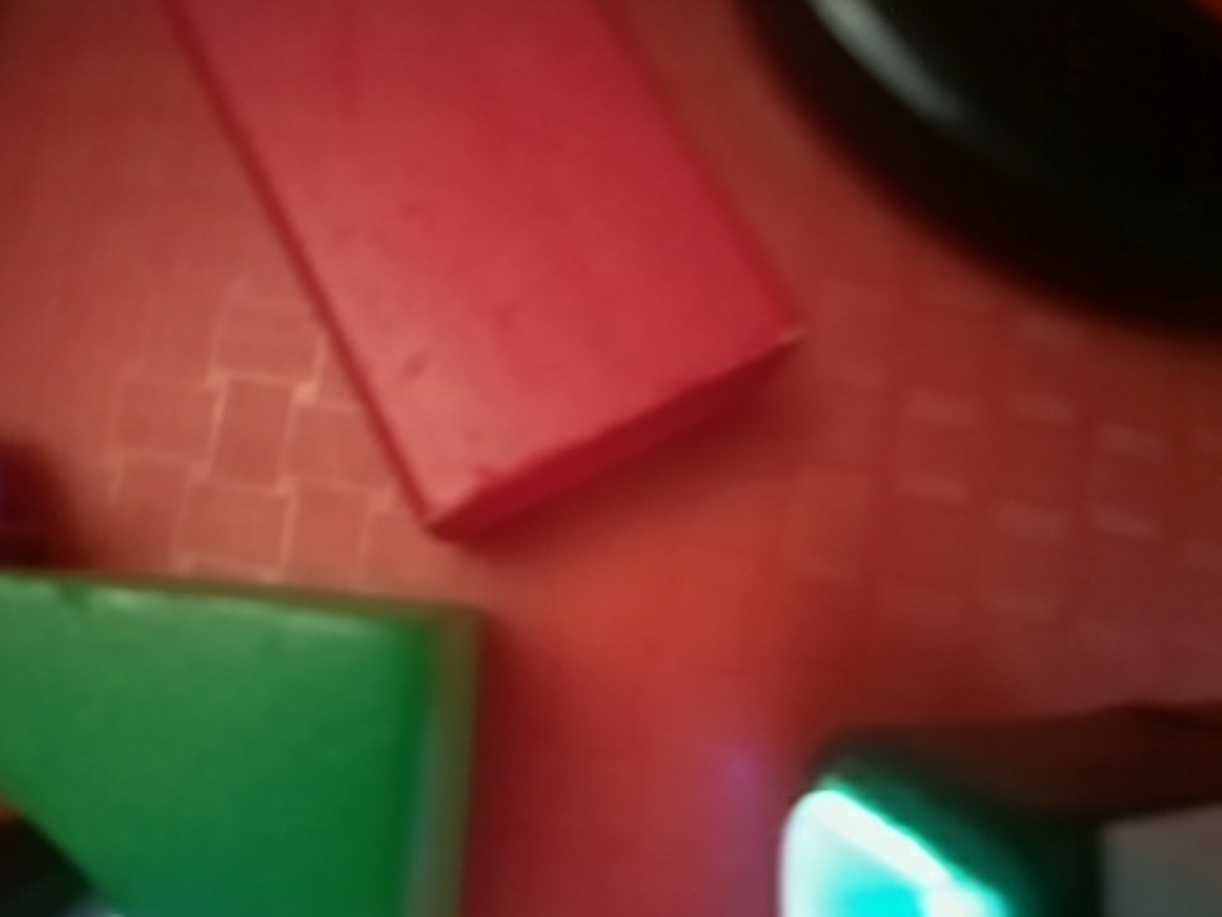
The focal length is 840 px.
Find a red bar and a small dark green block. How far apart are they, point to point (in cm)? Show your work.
Red bar: at (470, 198), depth ≈ 5.6 cm
Small dark green block: at (243, 779), depth ≈ 4.1 cm
Offset in the image plane ≈ 3.7 cm
Depth offset = 5.6 - 4.1 = 1.5 cm
Distance = sqrt(offset in the image plane^2 + depth offset^2) = sqrt(3.7^2 + 1.5^2) = 4.0 cm
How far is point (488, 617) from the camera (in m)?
0.069
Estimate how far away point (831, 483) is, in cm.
6.7
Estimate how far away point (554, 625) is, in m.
0.068
